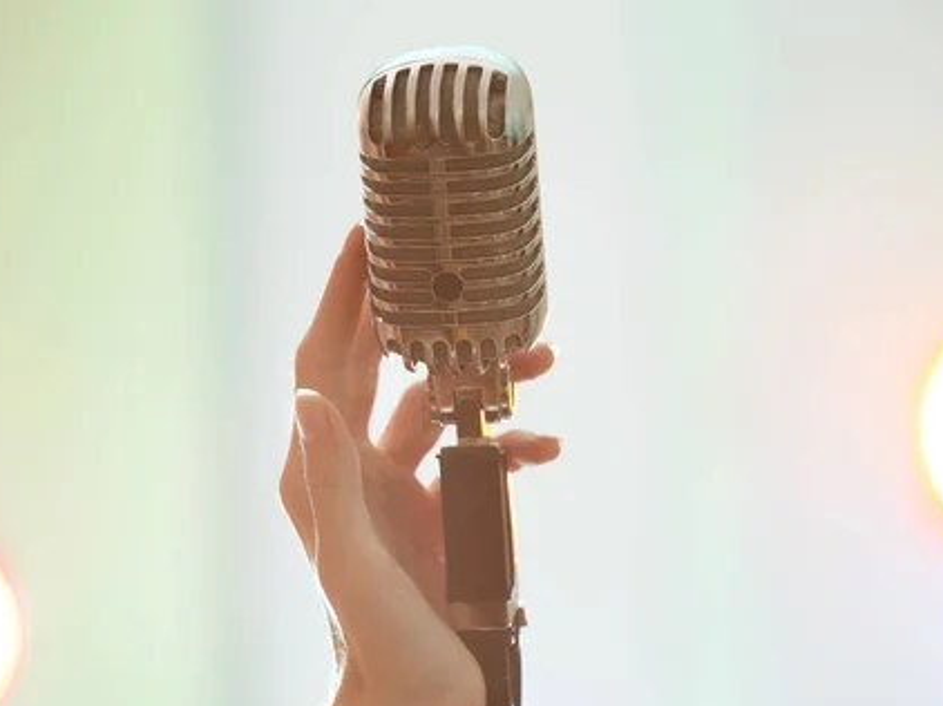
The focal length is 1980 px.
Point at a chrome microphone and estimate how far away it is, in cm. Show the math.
Pixel: (454, 217)
Endpoints: (441, 48), (490, 418)
Apparent size = sqrt((490 - 441)**2 + (418 - 48)**2) = 373 px
Physical size ~ 17.0 cm
Depth = focal length * physical size / apparent size = 1980 * 17.0 / 373 = 90.2 cm
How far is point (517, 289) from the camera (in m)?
0.93
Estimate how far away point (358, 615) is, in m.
0.95
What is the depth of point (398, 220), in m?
0.91
